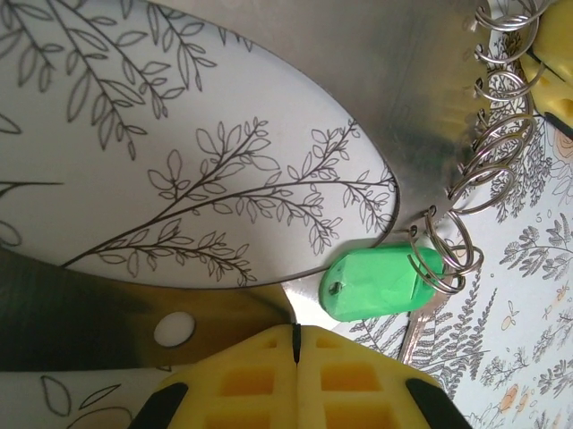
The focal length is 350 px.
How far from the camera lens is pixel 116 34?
0.057 meters

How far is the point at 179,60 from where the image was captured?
63 millimetres

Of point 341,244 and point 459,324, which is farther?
point 459,324

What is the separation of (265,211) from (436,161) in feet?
0.203

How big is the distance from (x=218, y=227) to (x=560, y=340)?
0.262 m

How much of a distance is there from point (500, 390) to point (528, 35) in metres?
0.182

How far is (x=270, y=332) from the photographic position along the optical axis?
8.4 centimetres

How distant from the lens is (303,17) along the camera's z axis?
74mm

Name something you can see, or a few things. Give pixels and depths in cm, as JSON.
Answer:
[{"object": "green-headed key", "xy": [380, 281], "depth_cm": 10.6}, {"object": "flat brass strip", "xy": [107, 335], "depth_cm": 6.8}]

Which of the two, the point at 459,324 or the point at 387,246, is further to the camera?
the point at 459,324

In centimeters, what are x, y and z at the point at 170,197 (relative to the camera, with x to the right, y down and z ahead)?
(-2.3, -0.4, 6.8)

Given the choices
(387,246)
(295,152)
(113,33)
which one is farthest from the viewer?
(387,246)

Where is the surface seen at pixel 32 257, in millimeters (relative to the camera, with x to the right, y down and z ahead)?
(-43, 7, 58)

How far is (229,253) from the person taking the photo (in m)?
0.079

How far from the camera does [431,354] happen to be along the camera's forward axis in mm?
140

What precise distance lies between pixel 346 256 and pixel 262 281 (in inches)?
1.02

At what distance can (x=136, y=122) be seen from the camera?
62 millimetres

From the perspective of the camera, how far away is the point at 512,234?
153mm
